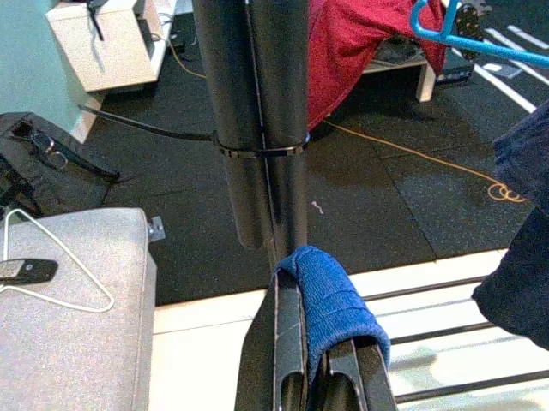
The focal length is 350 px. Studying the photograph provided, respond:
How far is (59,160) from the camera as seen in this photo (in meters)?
1.134

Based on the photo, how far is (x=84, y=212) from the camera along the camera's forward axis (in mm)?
776

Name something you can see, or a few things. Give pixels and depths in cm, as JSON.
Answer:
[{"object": "blue cloth", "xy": [330, 303], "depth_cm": 7.5}]

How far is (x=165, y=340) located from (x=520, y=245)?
0.831 meters

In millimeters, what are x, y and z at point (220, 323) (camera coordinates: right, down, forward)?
(-151, 323, 942)

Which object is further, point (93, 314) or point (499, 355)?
point (499, 355)

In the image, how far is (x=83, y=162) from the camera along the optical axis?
3.998ft

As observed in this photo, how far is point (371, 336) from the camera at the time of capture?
0.070m

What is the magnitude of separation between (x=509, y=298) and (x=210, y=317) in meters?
0.708

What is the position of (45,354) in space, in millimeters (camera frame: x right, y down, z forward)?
(-363, 235, 541)

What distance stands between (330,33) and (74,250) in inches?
41.33

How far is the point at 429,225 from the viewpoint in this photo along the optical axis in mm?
1106

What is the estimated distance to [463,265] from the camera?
1002mm

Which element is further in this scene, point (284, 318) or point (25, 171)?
point (25, 171)

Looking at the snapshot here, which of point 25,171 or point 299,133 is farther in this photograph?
point 25,171

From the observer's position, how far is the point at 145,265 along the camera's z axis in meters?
0.694

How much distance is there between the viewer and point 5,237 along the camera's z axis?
0.717 meters

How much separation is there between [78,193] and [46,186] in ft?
0.375
